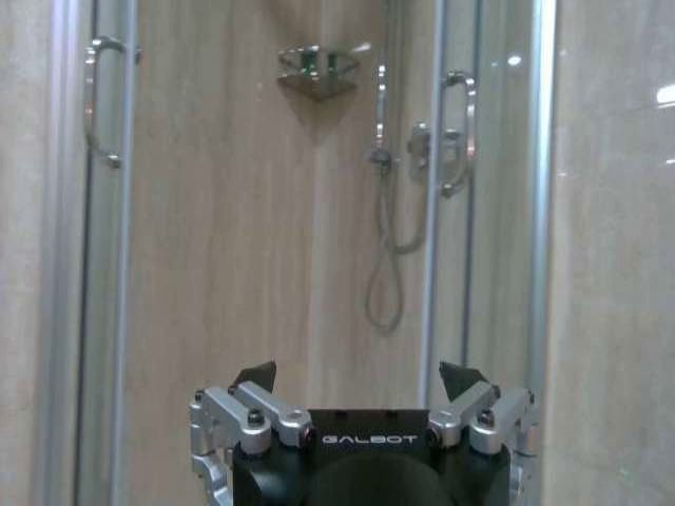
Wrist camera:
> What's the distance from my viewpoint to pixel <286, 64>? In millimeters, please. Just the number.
1289
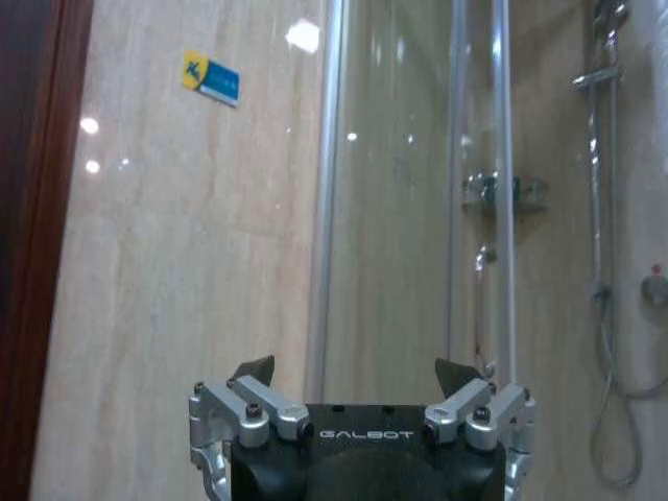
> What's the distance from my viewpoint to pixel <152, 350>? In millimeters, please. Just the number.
628
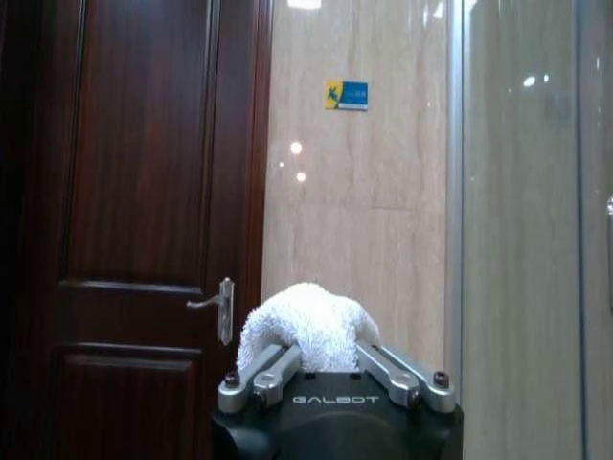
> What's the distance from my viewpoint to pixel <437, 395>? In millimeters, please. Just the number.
130
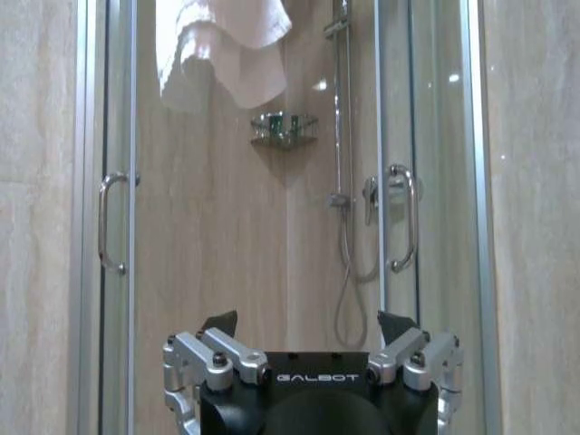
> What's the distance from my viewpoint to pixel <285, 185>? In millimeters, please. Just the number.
1416
